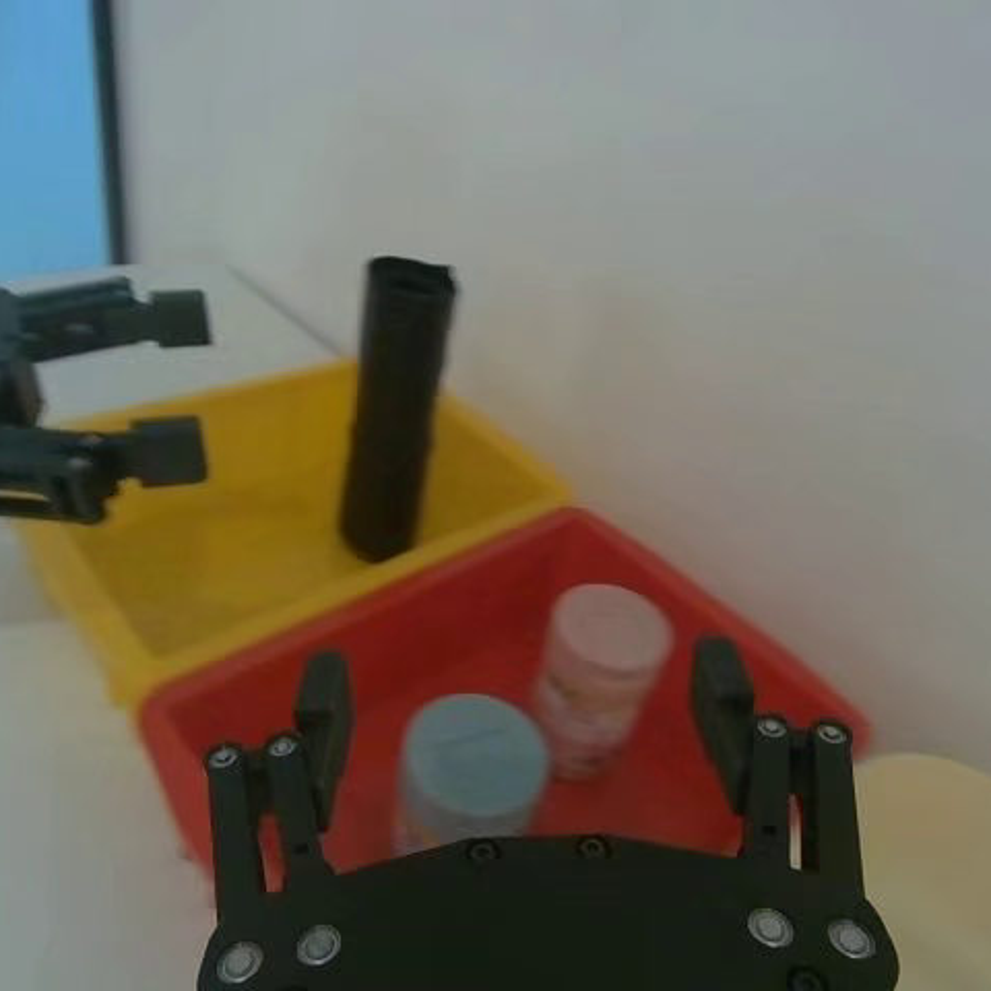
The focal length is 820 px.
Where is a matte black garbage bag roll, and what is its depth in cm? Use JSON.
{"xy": [409, 294], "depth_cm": 36.5}
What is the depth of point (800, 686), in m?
0.347
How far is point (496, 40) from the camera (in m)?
0.453
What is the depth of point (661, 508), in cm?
46.2
